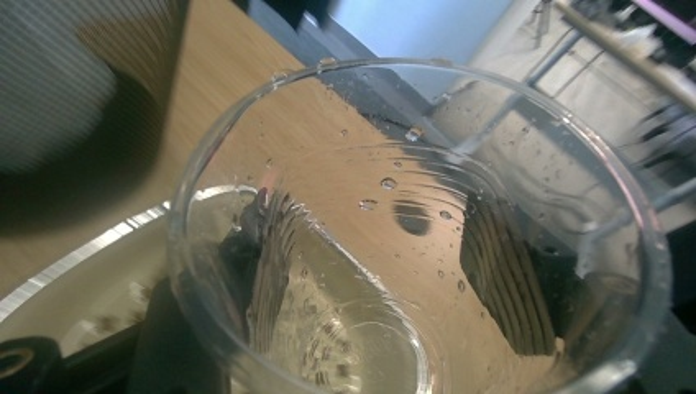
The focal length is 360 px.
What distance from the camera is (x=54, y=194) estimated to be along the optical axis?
26.3cm

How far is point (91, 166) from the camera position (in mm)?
287

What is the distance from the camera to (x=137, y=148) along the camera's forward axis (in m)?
0.315

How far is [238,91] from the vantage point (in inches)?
16.45

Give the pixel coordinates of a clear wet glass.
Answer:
[427, 229]

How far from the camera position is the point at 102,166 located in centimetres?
29.2
